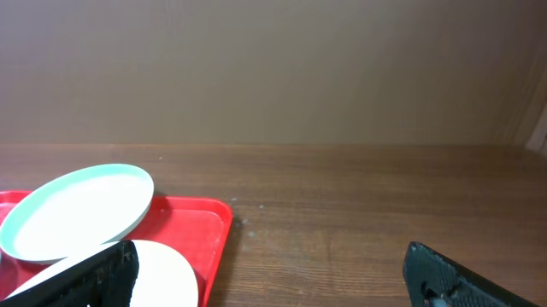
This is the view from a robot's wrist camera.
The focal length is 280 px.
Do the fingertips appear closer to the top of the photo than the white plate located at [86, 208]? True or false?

False.

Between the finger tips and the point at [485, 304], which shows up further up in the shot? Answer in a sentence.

In the shot, the finger tips appear further up.

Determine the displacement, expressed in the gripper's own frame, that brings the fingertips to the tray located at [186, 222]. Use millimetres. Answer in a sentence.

Move 120 mm left, 180 mm down and 241 mm forward.

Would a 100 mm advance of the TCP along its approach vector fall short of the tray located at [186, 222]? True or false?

True

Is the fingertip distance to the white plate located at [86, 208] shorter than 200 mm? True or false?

False

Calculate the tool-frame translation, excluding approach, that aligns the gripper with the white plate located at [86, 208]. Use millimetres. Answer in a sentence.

Shift 273 mm left and 172 mm down.

